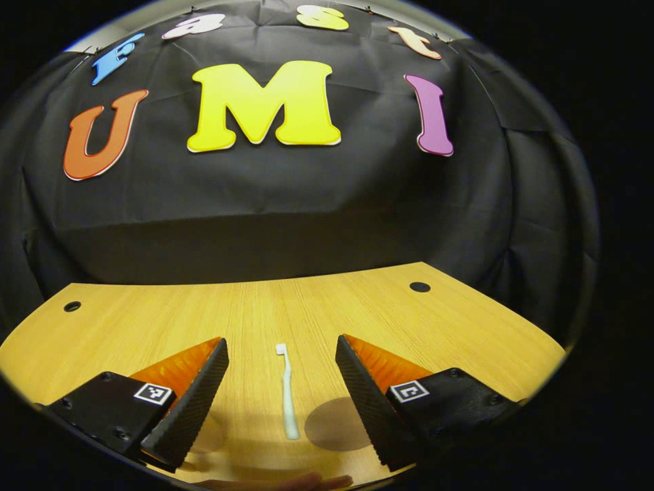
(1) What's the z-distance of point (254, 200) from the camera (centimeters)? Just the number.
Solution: 44.4
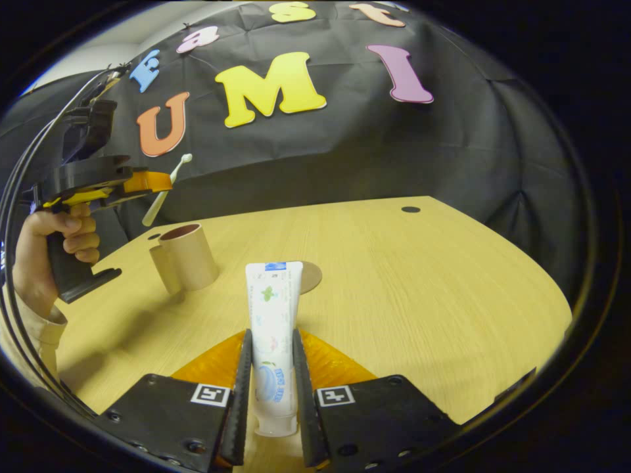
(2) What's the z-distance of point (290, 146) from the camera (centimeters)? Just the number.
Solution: 60.5
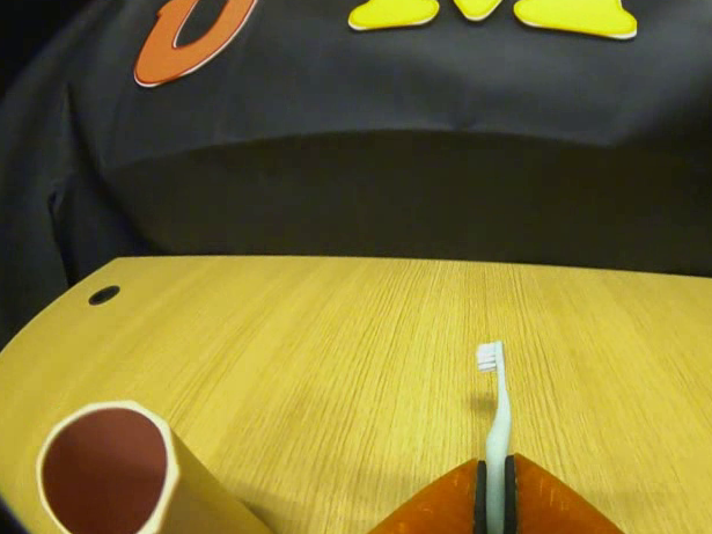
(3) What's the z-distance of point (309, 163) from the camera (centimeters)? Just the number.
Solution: 46.3
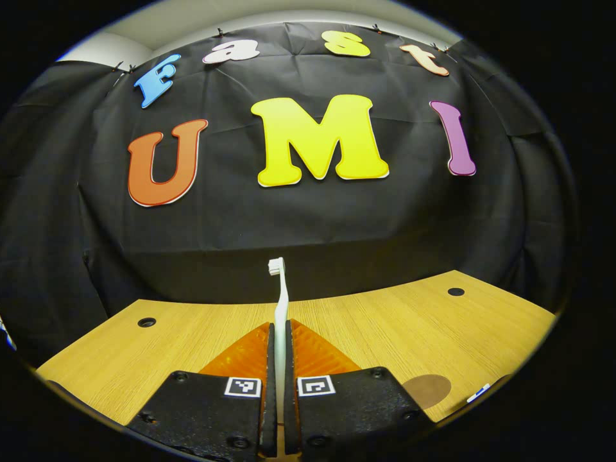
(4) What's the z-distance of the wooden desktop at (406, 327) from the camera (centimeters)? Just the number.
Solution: 36.3
